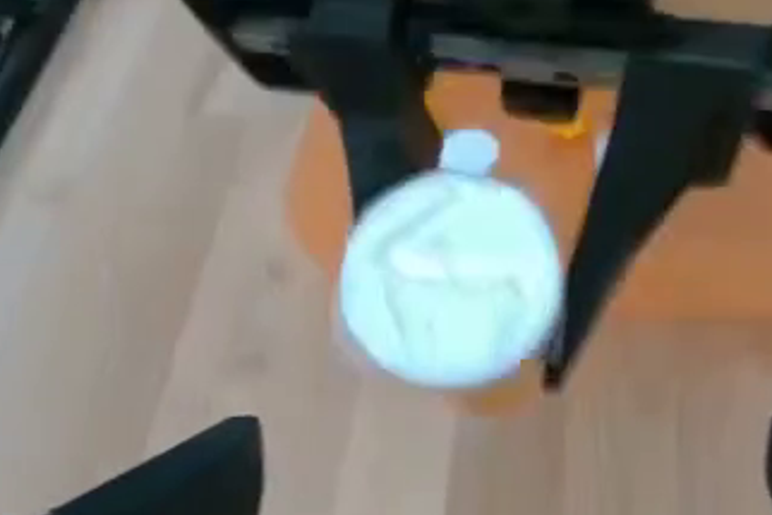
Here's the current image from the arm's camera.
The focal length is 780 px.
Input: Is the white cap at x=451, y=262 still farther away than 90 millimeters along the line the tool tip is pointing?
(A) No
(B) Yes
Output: (A) No
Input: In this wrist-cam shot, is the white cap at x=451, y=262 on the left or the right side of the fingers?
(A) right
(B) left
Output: (B) left
